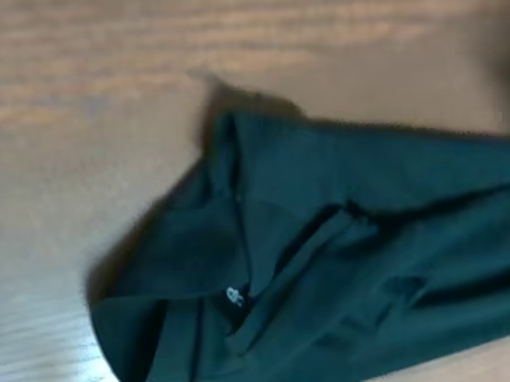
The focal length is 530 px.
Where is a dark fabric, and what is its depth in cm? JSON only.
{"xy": [355, 248], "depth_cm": 37.8}
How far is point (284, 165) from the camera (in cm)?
35.4
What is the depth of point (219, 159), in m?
0.353
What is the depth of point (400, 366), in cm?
42.2
